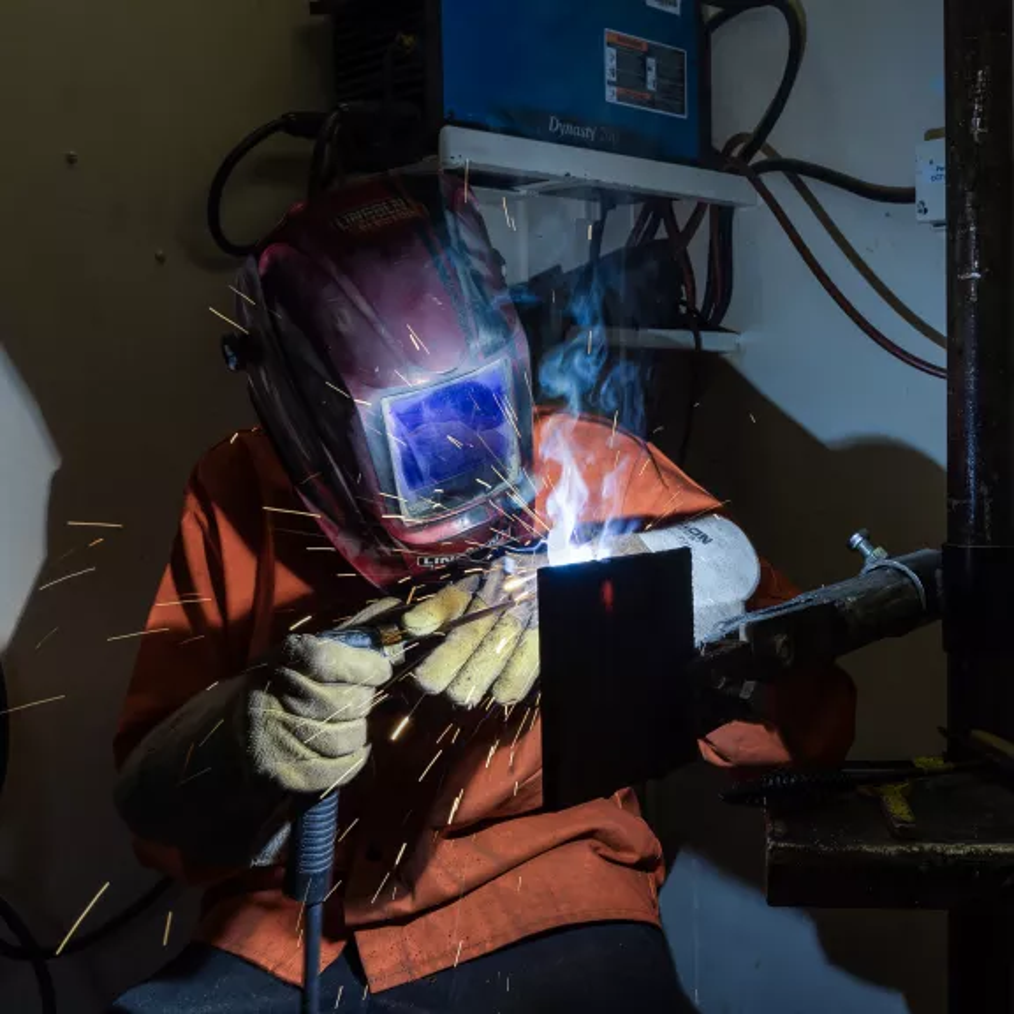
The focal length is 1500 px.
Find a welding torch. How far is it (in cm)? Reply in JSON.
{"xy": [324, 810], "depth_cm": 115.1}
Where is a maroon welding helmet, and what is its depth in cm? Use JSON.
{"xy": [389, 370], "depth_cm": 120.4}
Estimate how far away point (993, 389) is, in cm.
105.3
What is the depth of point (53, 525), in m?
1.459
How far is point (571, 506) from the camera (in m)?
1.404
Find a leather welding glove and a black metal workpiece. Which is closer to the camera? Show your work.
Leather welding glove: at (256, 750), depth ≈ 113.0 cm
Black metal workpiece: at (615, 675), depth ≈ 99.2 cm
Depths: 99.2 < 113.0
Closer to the camera: black metal workpiece
